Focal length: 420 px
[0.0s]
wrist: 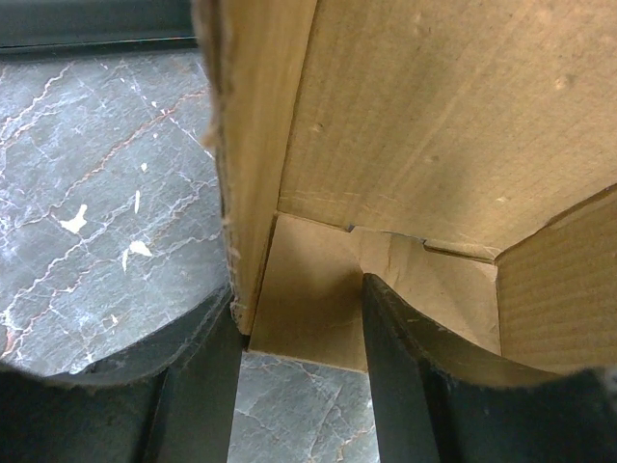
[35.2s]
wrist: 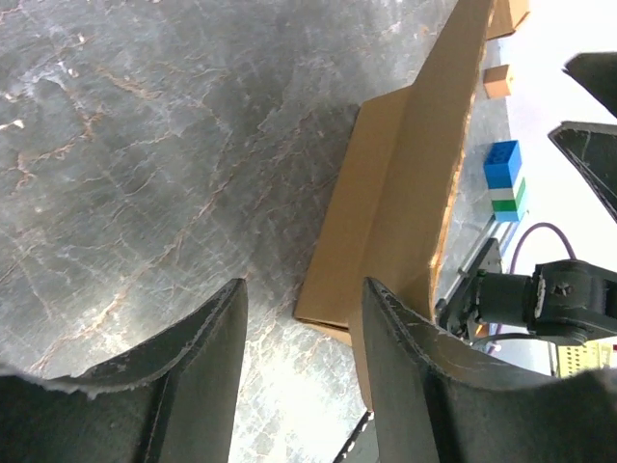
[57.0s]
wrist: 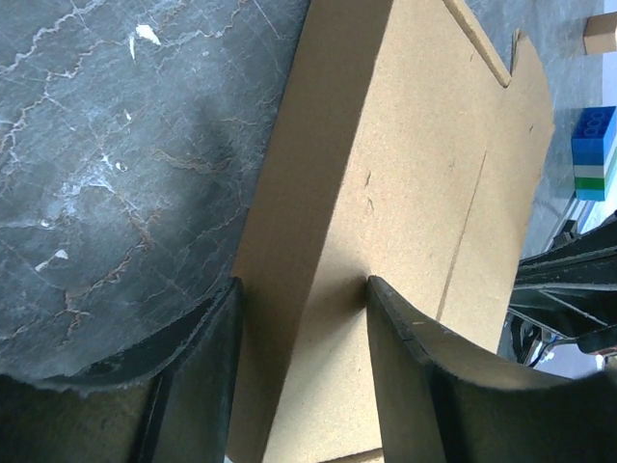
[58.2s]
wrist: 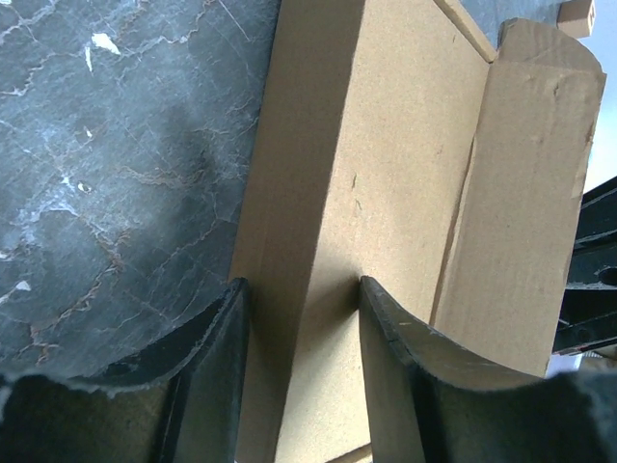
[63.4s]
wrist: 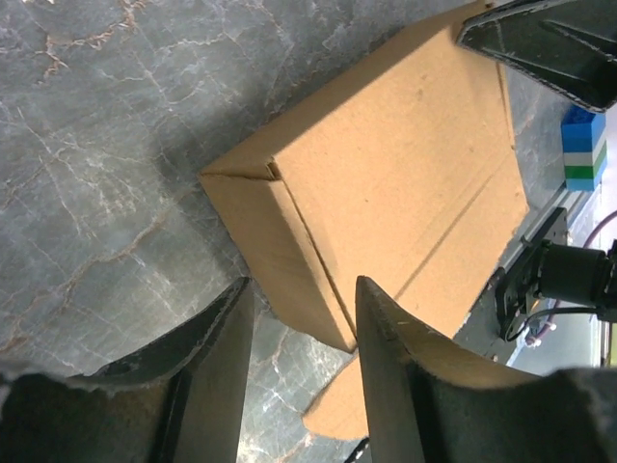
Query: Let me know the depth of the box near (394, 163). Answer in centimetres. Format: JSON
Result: {"answer_cm": 18.3}
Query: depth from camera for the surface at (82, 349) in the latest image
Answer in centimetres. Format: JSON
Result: {"answer_cm": 15.2}
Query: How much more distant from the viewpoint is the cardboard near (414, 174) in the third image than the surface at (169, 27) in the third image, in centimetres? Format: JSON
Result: {"answer_cm": 2.1}
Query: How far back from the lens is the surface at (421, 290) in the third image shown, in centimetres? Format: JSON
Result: {"answer_cm": 17.0}
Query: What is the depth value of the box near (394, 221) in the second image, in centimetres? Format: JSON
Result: {"answer_cm": 20.4}
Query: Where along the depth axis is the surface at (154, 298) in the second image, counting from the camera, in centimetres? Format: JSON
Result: {"answer_cm": 20.3}
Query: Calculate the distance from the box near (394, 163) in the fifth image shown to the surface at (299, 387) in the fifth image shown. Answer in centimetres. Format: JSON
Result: {"answer_cm": 13.6}
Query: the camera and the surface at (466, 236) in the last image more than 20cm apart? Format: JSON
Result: {"answer": true}
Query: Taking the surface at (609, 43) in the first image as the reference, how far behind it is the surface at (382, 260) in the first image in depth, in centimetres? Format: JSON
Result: {"answer_cm": 7.4}
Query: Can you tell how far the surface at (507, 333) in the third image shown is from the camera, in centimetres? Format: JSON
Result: {"answer_cm": 41.7}
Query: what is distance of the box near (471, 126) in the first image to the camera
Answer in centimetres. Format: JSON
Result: {"answer_cm": 9.4}
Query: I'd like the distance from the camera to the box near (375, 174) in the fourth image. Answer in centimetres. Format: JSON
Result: {"answer_cm": 14.4}
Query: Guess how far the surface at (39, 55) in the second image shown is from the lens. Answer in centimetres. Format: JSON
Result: {"answer_cm": 16.4}
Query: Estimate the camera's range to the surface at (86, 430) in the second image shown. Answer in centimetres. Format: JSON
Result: {"answer_cm": 4.7}
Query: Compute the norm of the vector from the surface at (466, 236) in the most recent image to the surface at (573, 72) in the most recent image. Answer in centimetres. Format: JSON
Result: {"answer_cm": 9.6}
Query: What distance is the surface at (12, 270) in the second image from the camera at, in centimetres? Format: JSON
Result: {"answer_cm": 15.8}
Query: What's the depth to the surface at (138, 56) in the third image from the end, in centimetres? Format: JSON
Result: {"answer_cm": 12.9}
